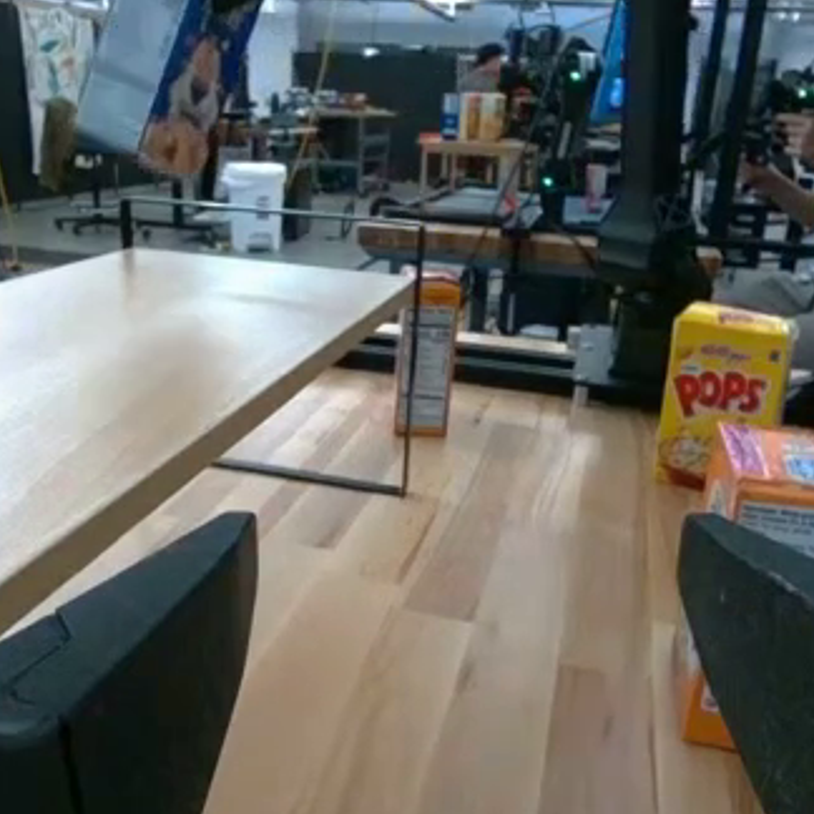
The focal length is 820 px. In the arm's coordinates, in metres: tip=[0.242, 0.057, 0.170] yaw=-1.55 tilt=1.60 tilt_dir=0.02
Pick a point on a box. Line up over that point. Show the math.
Box: at (159, 56)
Where the gripper would land: below the picture
Gap right in the picture ≈ -0.134 m
Gap up in the picture ≈ 0.332 m
Picture right, in the arm's axes = (cos(yaw), sin(yaw)) = (cos(-1.55), sin(-1.55)) = (0.021, -1.000)
Picture up, in the arm's axes = (-sin(yaw), cos(yaw)) = (1.000, 0.021)
Move = gap right * picture right + gap up * picture up = -0.134 * (0.021, -1.000) + 0.332 * (1.000, 0.021) = (0.329, 0.141) m
Goal = tip + move = (0.242, 0.057) + (0.329, 0.141) = (0.571, 0.198) m
Length of the move = sqrt(0.329^2 + 0.141^2) = 0.358 m
Lined up already (within 0.02 m)? 0.358 >= 0.02, so no
